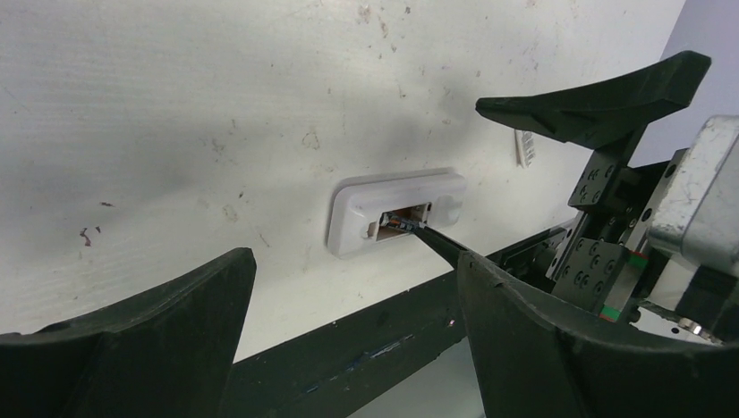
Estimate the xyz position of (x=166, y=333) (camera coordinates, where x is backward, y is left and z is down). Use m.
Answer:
(-0.085, 0.045, 0.028)

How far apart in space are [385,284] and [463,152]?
130mm

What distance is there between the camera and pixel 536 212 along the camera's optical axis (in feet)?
1.639

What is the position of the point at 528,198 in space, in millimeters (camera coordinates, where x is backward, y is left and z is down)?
(-463, -190, -12)

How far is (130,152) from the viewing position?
0.519ft

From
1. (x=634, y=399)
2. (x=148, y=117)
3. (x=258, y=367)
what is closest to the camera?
(x=634, y=399)

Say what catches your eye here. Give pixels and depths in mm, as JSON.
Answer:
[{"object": "small white printed tag", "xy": [524, 146], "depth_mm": 389}]

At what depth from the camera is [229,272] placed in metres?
0.123

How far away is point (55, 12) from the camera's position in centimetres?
12.7

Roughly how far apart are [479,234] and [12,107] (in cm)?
37.7

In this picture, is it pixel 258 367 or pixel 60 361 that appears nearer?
pixel 60 361

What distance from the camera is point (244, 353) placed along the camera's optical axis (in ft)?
0.819

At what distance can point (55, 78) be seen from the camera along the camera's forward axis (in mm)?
133

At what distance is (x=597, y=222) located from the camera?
217mm

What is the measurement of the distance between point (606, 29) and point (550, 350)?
467mm

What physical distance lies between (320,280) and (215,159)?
12.0cm

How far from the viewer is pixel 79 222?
156 millimetres

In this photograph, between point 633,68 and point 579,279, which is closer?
point 579,279
